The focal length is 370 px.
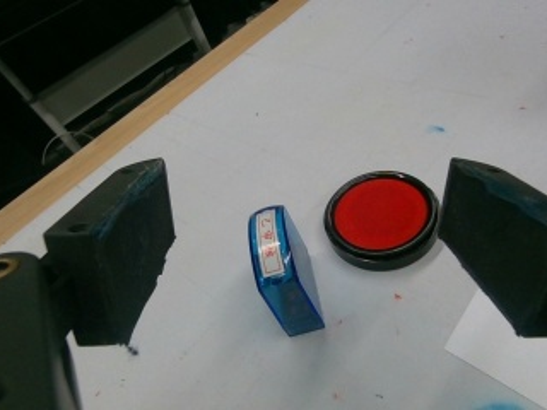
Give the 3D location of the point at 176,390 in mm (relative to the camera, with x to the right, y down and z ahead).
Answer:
(-53, 102, 204)

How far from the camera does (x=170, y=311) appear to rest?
240 mm

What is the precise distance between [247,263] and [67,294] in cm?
17.7

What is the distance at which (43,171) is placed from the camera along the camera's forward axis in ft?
5.022

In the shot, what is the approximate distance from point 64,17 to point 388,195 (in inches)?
61.94

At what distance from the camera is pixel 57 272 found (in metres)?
0.073

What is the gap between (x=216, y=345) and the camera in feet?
0.703

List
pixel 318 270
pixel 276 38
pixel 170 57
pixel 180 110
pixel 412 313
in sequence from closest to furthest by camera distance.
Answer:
pixel 412 313, pixel 318 270, pixel 180 110, pixel 276 38, pixel 170 57

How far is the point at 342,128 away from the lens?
30.3cm

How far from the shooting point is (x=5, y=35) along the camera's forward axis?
4.197ft

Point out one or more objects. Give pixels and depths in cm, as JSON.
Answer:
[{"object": "stamp", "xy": [286, 270], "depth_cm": 16.6}]

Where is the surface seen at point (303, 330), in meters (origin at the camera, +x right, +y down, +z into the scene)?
(0.016, 0.068, 0.200)

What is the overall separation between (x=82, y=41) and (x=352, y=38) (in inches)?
55.19

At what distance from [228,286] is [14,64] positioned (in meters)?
1.499

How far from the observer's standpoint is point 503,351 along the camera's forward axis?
0.167 metres

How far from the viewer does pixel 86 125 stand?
1.577 meters

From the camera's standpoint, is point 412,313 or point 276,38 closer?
point 412,313

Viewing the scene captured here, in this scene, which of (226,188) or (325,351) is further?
(226,188)
